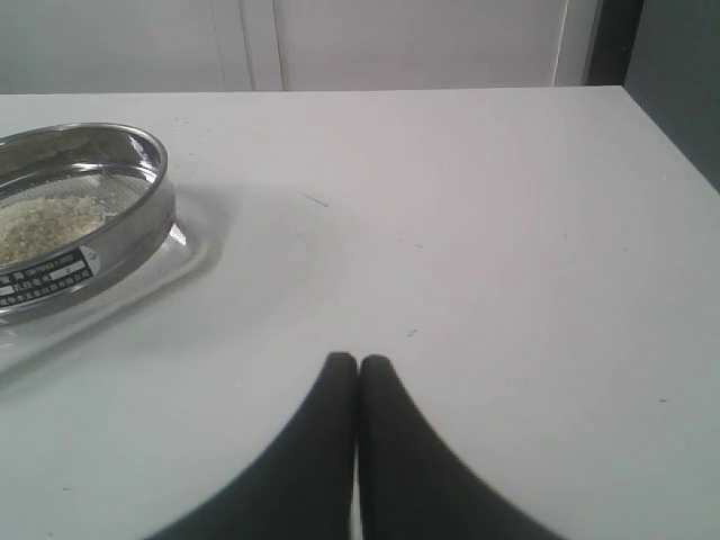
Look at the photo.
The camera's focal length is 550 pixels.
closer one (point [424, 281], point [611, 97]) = point [424, 281]
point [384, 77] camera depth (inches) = 37
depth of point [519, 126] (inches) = 23
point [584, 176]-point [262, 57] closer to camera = point [584, 176]
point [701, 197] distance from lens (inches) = 18
